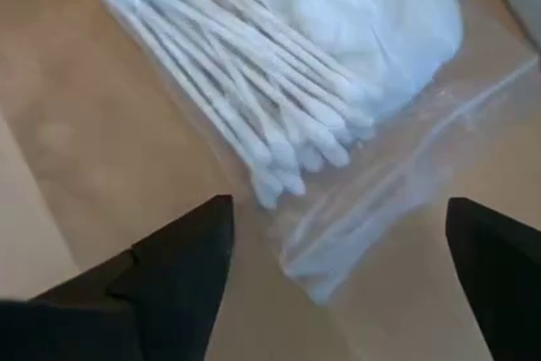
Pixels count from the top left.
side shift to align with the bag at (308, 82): left by 1.0 cm
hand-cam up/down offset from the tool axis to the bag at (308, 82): up by 3.1 cm
